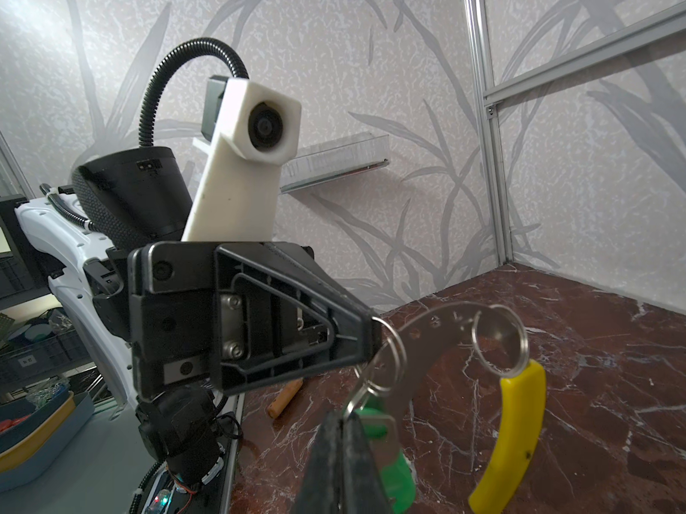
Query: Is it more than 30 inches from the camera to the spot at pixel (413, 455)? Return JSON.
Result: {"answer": false}
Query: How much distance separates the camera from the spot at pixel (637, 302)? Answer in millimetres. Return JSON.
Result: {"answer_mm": 501}
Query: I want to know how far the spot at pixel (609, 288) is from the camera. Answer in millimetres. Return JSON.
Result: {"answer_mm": 554}
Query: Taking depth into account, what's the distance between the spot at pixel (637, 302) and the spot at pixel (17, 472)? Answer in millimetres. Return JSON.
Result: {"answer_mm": 1103}
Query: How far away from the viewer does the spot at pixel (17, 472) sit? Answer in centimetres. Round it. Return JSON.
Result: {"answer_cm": 49}
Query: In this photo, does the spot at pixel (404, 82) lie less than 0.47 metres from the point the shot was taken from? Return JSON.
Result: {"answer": false}
